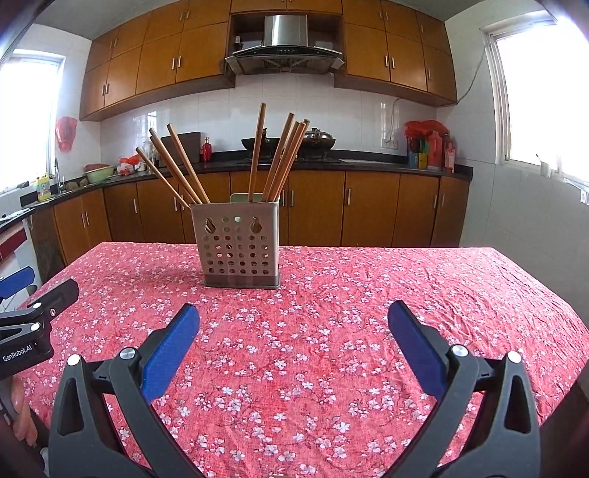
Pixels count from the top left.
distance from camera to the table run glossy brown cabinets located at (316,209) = 147 cm
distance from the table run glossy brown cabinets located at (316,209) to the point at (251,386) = 134 cm
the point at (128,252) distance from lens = 45 cm
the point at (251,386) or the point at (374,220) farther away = The point at (374,220)
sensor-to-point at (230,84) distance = 150 cm
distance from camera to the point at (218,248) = 33 cm
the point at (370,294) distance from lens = 34 cm
